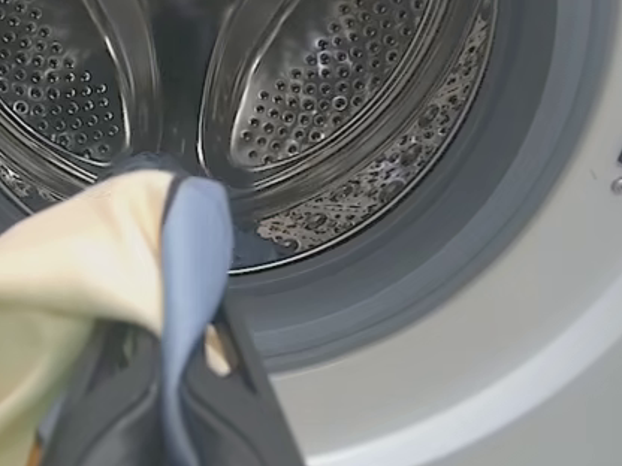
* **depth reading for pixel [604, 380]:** 0.426 m.
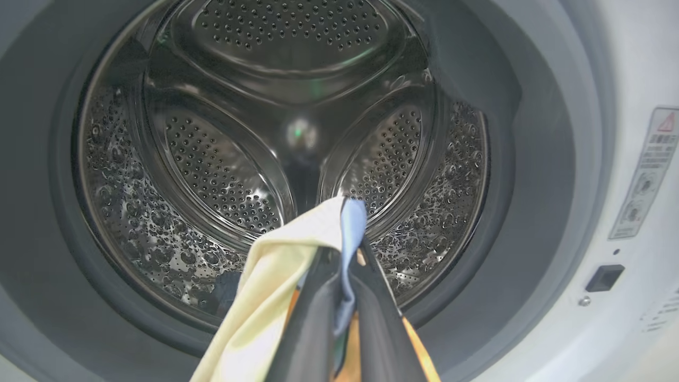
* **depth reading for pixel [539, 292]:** 0.187 m.
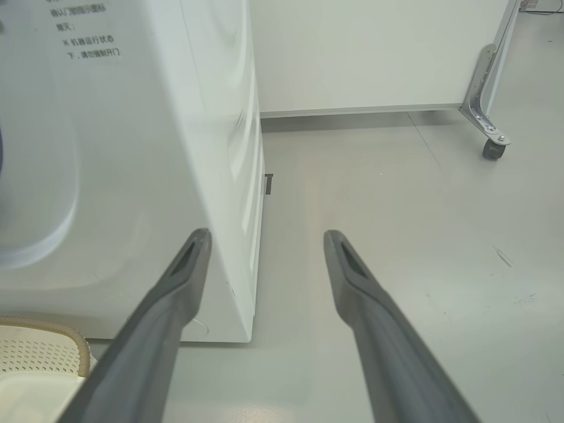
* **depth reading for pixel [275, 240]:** 0.612 m.
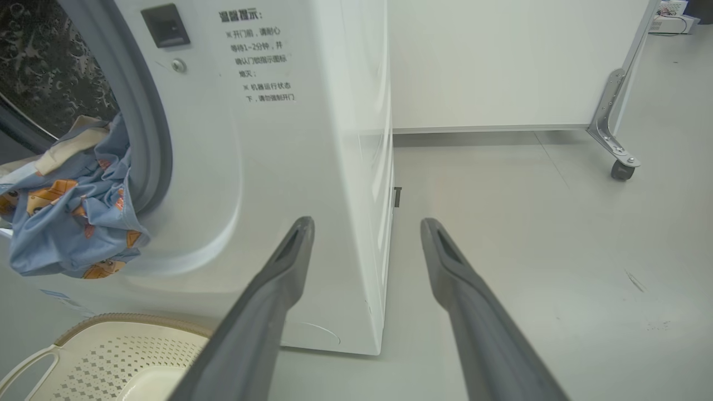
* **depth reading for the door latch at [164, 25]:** 0.157 m.
